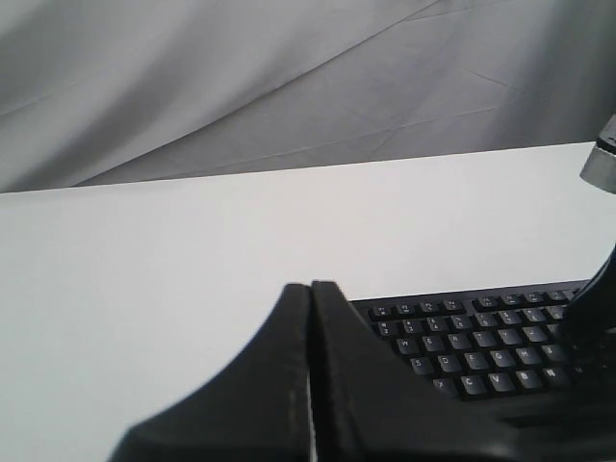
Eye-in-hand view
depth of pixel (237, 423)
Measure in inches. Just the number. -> 2.2
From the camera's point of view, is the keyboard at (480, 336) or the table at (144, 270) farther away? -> table
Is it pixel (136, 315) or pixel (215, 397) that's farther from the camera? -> pixel (136, 315)
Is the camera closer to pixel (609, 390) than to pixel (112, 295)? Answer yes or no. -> yes
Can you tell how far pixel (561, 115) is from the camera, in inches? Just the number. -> 41.1
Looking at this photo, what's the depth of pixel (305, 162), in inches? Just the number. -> 41.3
